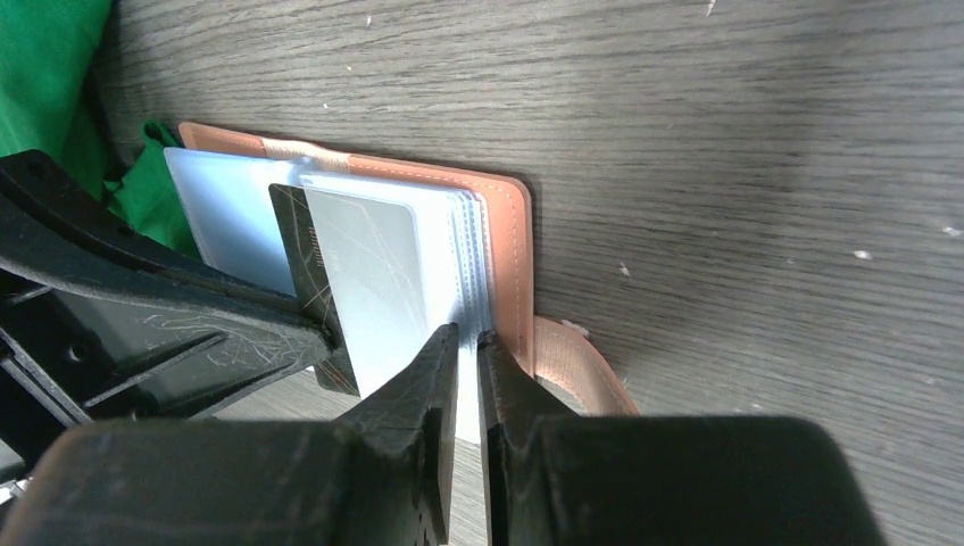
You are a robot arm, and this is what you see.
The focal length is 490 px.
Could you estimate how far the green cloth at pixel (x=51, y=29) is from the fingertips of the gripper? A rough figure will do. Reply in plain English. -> Distance from the fingertips to the green cloth at pixel (x=51, y=29): 18 centimetres.
